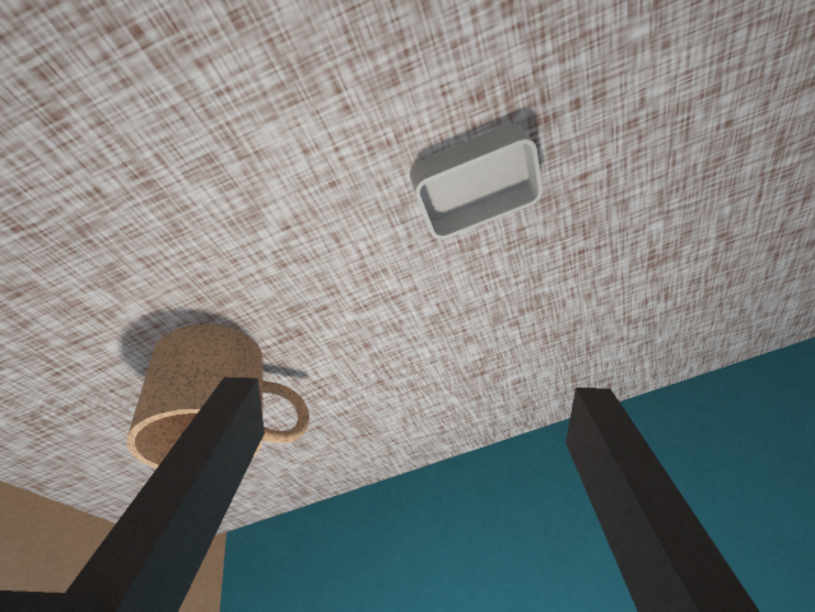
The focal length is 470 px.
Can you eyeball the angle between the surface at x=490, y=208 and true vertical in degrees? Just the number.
0
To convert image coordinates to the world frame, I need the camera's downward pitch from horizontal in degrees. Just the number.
43
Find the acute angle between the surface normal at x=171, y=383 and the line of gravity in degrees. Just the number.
88
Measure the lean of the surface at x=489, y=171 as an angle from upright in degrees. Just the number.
90
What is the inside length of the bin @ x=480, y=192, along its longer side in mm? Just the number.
74
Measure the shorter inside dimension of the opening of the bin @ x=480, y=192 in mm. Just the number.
45
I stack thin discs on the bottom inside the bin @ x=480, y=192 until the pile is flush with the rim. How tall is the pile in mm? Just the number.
19
